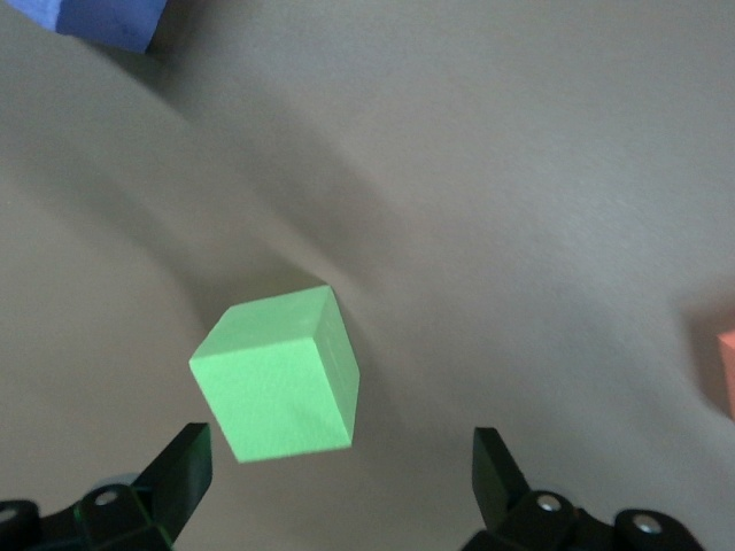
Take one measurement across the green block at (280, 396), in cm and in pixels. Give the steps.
Real span ≈ 7.9 cm
Endpoints: (259, 300), (294, 455)
Span in pixels = √((294 - 259)² + (455 - 300)²) = 159 px
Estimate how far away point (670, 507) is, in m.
0.282
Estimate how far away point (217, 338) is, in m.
0.203
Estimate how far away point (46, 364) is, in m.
0.268
